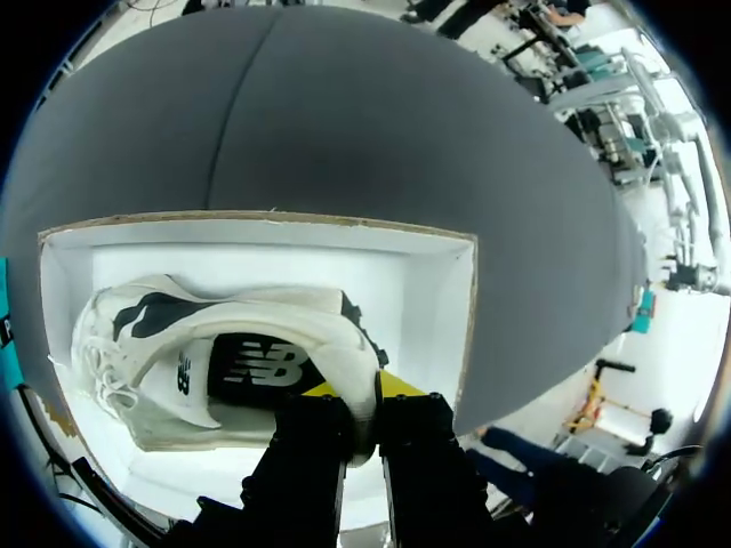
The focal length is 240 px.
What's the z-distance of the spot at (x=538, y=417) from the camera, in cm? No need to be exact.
About 179 cm.
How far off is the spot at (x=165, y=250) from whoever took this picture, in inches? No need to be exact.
About 6 in.
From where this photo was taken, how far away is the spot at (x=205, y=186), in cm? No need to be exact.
About 18 cm.
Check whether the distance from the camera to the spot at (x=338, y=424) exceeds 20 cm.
No.
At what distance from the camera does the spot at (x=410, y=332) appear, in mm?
About 210 mm.
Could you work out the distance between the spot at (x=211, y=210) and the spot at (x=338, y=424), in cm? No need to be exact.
About 21 cm.
